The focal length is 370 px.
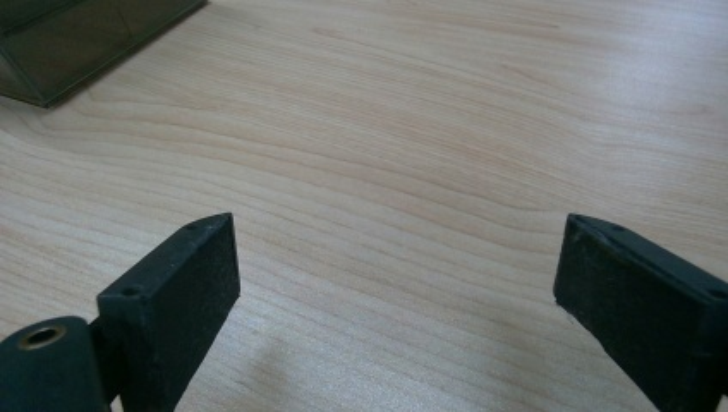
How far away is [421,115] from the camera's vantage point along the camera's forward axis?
177mm

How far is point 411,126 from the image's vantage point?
0.173 metres

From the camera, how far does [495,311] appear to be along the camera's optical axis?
11.7cm

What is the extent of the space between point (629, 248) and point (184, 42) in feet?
0.808

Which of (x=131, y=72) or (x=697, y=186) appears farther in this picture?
(x=131, y=72)

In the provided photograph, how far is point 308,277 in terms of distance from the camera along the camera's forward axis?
0.126m

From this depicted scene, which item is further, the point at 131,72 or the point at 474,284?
the point at 131,72

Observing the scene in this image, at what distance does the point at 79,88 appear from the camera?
196mm

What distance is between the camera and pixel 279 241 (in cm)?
13.4

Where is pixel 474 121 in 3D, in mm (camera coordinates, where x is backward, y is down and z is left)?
(-175, -40, -52)

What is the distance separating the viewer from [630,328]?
71mm

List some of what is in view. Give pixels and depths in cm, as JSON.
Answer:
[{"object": "drawer box", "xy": [78, 40], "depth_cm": 18.4}]

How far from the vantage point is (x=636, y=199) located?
5.70 inches

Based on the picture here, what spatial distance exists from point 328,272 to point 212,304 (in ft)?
0.167

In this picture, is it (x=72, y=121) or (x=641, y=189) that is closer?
(x=641, y=189)

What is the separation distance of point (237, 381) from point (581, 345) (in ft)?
0.332

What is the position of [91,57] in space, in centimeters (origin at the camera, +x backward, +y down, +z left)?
(-19.3, -7.7, 14.1)

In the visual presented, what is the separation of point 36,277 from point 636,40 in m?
0.313
